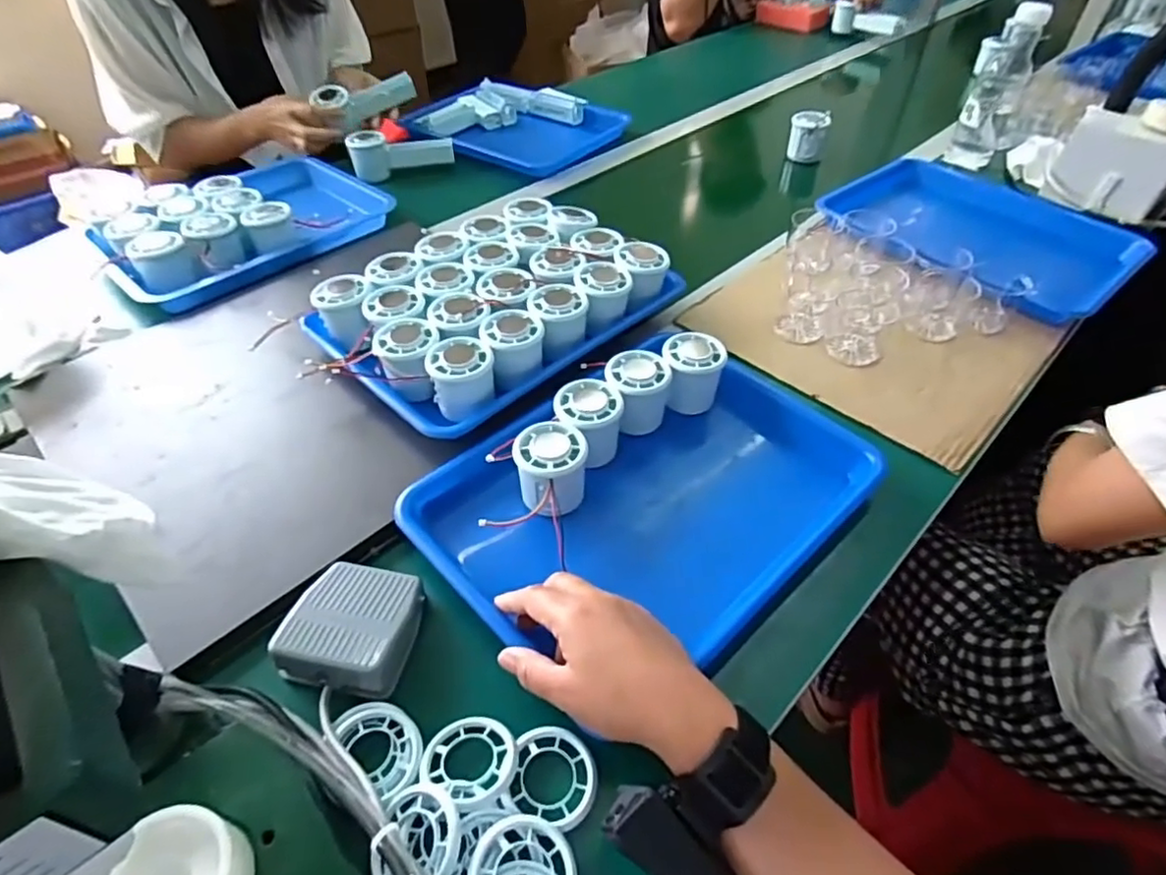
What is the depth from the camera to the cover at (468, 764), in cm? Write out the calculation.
Edge pixels: (468, 717), (468, 812)
Real span across the line of sight ≈ 5.5 cm
Span in the image = 812 - 717 = 95 px
Focal length ≈ 630 px
Distance = focal length × real span / span in the image = 630 × 5.5 / 95 = 36.5 cm
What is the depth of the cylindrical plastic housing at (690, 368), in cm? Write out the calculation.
Edge pixels: (693, 331), (693, 415)
Real span across the line of sight ≈ 7.6 cm
Span in the image = 415 - 331 = 84 px
Distance = focal length × real span / span in the image = 630 × 7.6 / 84 = 57.0 cm
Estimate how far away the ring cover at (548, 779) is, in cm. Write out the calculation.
Edge pixels: (561, 727), (562, 832)
Real span across the line of sight ≈ 6.1 cm
Span in the image = √((562 - 561)² + (832 - 727)²) = 105 px
Distance = focal length × real span / span in the image = 630 × 6.1 / 105 = 36.6 cm
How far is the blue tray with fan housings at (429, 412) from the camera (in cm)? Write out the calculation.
Edge pixels: (301, 330), (687, 287)
Real span across the line of sight ≈ 39.2 cm
Span in the image = √((687 - 301)² + (330 - 287)²) = 388 px
Distance = focal length × real span / span in the image = 630 × 39.2 / 388 = 63.6 cm
